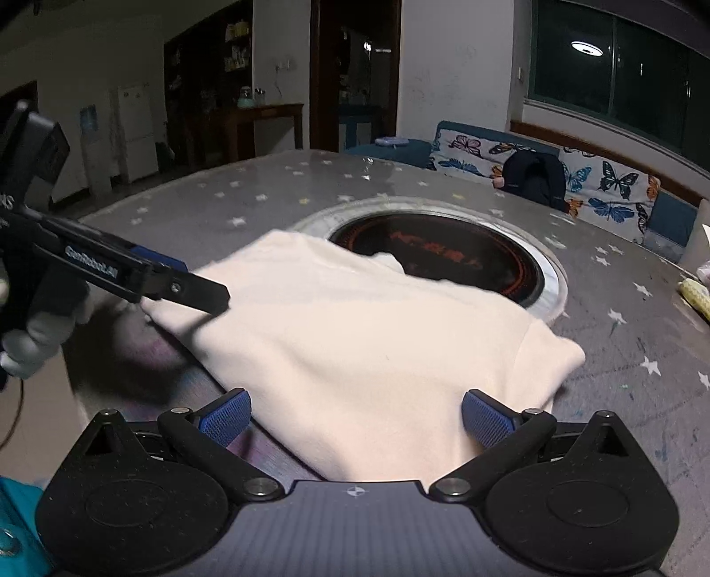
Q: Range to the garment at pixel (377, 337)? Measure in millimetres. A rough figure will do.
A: 182
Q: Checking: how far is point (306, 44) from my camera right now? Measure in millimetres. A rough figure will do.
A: 2098
